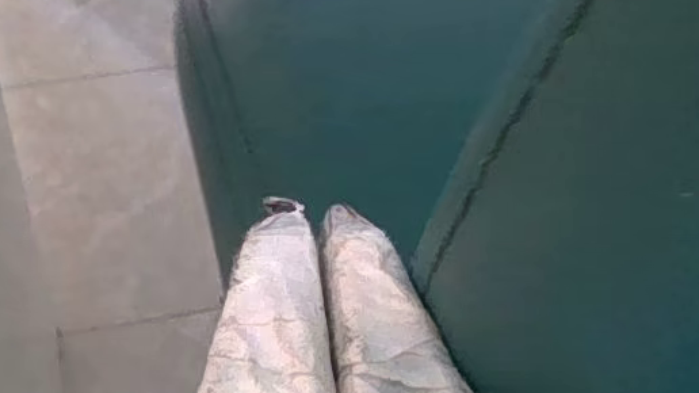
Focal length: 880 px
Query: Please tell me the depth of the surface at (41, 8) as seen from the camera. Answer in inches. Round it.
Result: about 70 inches
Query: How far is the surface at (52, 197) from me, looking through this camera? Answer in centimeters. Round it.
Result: about 127 centimeters
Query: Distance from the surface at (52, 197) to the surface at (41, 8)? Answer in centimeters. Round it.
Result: about 67 centimeters
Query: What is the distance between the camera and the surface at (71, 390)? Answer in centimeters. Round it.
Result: about 97 centimeters
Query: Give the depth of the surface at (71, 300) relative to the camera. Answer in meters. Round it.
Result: about 1.10 meters
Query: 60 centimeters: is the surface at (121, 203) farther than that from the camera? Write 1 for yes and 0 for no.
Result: 1
